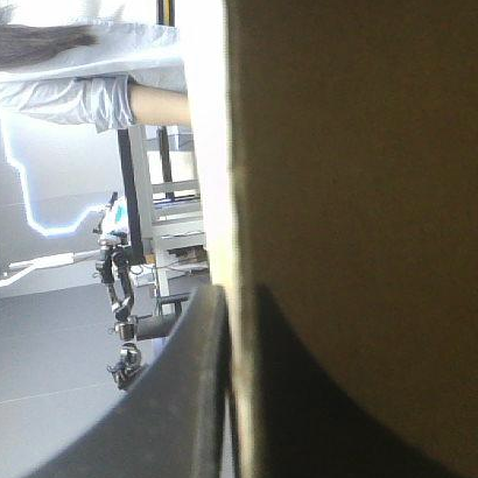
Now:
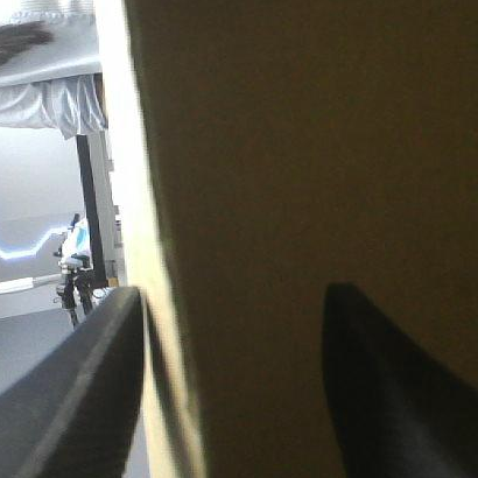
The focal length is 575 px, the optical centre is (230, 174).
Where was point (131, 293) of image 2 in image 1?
moved
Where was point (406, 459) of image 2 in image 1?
on the gripper
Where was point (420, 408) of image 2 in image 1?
on the gripper
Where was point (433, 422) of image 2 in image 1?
on the gripper
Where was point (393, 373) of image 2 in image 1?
on the gripper
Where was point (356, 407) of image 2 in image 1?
on the gripper
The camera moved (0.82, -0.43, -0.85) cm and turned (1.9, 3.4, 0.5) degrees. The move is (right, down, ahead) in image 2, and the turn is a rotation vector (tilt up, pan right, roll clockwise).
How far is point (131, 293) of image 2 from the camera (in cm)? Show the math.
Same point in image 1: it moved, so can't triangulate
Depth ≈ 11.1 cm
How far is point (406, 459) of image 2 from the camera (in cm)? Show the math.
Same point in image 1: it moves with the camera, so can't triangulate
Depth ≈ 7.0 cm
